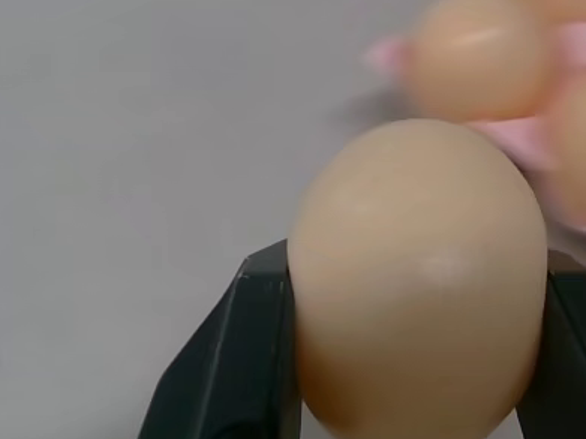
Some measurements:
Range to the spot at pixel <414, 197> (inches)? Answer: That's 2.8in.
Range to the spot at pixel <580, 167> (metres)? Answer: 0.127m or so.
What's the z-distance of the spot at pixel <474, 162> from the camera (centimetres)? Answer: Around 7.6cm.
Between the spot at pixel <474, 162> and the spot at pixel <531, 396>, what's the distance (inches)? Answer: I'd say 1.3in.
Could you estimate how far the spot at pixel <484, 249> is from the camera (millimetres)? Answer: Approximately 70mm.
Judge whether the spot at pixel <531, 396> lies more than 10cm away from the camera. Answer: nope
